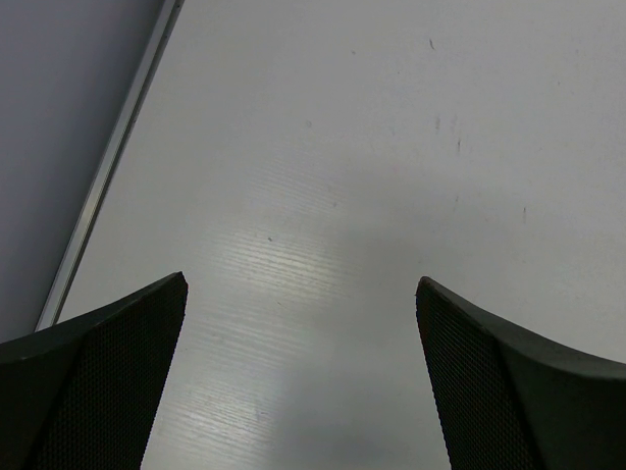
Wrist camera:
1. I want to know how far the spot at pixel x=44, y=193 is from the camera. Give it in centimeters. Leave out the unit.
32.8
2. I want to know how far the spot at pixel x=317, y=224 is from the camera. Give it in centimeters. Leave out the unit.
35.5
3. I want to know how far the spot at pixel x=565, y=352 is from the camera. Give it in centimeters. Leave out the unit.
7.9
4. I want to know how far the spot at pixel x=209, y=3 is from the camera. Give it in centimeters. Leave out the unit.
40.0
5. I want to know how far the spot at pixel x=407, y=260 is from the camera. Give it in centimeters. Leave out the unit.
35.0
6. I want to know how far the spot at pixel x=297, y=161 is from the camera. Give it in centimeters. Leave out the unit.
36.7
